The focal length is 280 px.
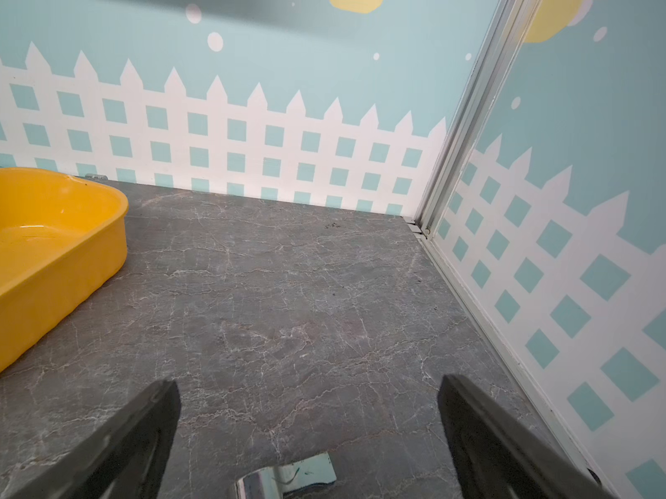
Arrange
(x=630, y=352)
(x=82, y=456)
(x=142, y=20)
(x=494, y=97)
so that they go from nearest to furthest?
(x=82, y=456), (x=630, y=352), (x=142, y=20), (x=494, y=97)

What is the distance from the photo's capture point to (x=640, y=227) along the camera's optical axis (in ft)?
0.878

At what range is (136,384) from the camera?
0.197 meters

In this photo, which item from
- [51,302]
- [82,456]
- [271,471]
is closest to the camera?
[82,456]

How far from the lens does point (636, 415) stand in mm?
263

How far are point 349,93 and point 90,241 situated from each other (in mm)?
382

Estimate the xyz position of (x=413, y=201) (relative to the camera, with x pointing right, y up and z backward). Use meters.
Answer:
(0.151, 0.087, -0.551)

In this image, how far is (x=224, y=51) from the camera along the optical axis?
37.6 cm

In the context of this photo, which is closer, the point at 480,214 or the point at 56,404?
the point at 56,404

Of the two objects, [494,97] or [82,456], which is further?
[494,97]

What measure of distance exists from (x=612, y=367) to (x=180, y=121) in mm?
585

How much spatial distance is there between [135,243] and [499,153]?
1.642 ft

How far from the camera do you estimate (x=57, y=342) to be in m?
0.205

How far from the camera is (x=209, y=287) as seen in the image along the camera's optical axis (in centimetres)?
28.5

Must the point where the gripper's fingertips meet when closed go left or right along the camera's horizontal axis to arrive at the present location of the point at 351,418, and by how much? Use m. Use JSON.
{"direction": "right", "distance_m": 0.021}

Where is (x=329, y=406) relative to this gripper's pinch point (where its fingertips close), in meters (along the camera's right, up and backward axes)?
(0.005, -0.066, -0.125)

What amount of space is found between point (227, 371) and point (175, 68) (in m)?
0.395

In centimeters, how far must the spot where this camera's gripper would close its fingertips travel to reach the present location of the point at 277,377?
14.6

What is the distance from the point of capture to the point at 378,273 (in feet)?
1.214

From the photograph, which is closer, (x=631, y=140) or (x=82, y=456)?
(x=82, y=456)

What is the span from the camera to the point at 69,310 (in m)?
0.219

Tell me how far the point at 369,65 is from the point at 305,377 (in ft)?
1.332

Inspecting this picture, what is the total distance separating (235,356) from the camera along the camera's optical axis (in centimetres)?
23.3

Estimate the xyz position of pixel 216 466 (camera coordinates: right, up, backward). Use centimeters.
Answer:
(-7.4, -12.7, -17.3)

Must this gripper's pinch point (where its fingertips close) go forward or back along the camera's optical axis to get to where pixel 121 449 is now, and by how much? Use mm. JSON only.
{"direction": "back", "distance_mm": 31}

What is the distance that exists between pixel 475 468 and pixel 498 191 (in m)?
0.412

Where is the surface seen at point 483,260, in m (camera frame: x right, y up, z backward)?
(0.223, -0.014, -0.442)
